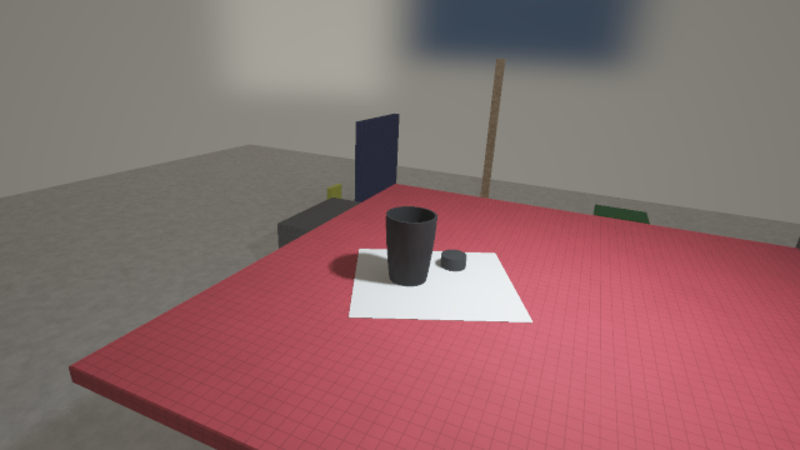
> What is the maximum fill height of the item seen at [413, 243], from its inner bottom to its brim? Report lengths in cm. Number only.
12
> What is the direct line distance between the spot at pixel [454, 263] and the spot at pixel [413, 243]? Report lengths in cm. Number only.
14
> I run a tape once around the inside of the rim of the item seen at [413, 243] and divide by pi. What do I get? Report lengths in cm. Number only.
8
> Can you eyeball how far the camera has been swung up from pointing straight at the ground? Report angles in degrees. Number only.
69
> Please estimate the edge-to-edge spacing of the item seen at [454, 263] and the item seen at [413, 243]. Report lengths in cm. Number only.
5
